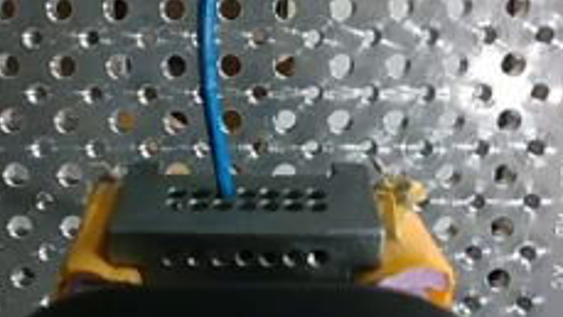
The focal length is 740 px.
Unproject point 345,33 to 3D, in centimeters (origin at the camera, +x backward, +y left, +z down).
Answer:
(-27.7, -2.4, -4.7)

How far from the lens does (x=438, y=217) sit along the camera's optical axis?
29.1 centimetres

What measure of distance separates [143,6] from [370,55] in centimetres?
8.6

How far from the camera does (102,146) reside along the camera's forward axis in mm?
288

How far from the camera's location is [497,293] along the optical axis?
29.7 cm

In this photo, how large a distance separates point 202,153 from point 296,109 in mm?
40

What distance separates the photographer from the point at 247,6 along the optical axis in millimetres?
275

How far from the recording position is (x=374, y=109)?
0.929 ft

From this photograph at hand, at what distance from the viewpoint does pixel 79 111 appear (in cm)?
28.3

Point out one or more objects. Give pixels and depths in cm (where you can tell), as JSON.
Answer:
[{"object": "black rectangular connector", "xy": [242, 219], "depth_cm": 11.7}, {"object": "thin blue cable", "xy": [210, 18]}]

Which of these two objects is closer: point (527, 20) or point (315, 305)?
point (315, 305)

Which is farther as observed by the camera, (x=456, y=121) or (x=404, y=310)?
(x=456, y=121)

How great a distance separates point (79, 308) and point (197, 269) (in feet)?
0.111

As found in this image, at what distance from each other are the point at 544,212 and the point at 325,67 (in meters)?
0.102

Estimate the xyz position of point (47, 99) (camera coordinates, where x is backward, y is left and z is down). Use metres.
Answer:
(-0.281, 0.090, -0.023)

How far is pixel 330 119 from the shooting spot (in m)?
0.284

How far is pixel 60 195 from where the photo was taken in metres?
0.288

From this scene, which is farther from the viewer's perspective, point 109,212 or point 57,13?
point 57,13
